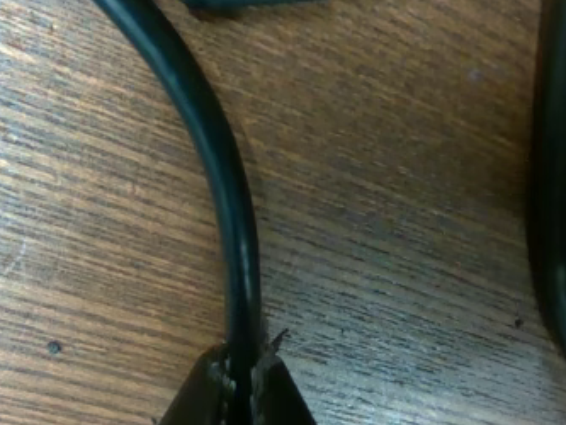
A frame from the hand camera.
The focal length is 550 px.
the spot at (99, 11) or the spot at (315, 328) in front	spot at (99, 11)
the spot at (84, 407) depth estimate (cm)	9.7
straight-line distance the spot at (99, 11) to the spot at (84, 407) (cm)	6.8
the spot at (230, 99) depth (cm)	8.3
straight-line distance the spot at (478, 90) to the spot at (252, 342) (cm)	5.6
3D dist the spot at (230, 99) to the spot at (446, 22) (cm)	3.5
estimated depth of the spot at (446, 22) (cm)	8.6
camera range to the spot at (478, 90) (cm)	9.1
